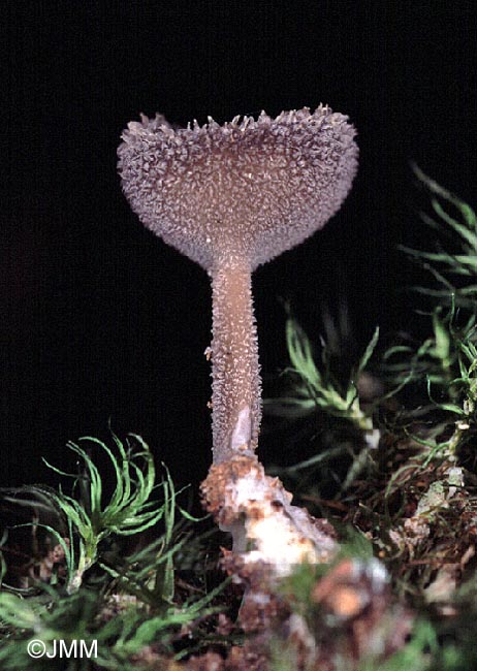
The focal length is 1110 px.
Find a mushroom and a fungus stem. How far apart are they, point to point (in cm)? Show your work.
Mushroom: pixel (239, 223), depth ≈ 11.5 cm
Fungus stem: pixel (233, 363), depth ≈ 11.6 cm
Gap across the image ≈ 1.5 cm
Depth gap = 11.6 - 11.5 = 0.1 cm
Straight-line distance = √(gap across the image² + depth gap²) = √(1.5² + 0.1²) = 1.5 cm
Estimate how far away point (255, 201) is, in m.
0.112
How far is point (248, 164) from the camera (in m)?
0.109
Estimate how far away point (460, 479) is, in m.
0.109
